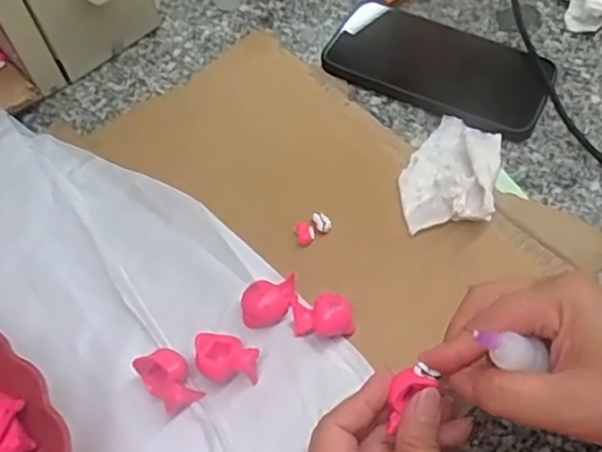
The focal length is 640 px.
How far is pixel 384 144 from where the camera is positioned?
0.437 metres

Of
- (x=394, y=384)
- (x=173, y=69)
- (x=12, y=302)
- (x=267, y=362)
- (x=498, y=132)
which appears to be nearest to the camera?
(x=394, y=384)

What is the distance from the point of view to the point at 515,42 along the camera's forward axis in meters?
0.482

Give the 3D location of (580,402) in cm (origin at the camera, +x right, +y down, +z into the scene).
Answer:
(11.2, 7.1, 24.7)

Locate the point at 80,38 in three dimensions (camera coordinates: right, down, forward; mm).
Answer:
(-156, -135, 477)

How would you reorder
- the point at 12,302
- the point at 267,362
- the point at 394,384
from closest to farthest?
1. the point at 394,384
2. the point at 267,362
3. the point at 12,302

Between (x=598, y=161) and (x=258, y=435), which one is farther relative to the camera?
(x=598, y=161)

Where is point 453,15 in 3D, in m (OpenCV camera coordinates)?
(0.124, -0.171, 0.511)

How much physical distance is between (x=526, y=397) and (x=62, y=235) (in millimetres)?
284

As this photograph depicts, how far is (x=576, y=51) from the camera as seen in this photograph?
18.81 inches

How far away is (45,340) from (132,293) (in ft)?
0.175

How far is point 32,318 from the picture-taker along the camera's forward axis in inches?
15.00

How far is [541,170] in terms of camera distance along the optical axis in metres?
0.420

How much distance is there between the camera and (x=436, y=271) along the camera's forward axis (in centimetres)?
37.7

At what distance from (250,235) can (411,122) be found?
0.147 m

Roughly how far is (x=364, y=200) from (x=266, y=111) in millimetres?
104

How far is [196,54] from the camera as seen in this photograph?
50.5 centimetres

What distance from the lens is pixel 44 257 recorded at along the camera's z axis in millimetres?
397

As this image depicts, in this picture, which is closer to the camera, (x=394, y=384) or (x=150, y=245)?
(x=394, y=384)

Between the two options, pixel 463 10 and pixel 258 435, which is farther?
pixel 463 10

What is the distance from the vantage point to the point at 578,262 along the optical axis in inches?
14.90

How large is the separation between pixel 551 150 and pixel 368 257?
0.512 feet

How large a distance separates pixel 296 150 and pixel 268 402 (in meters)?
0.169
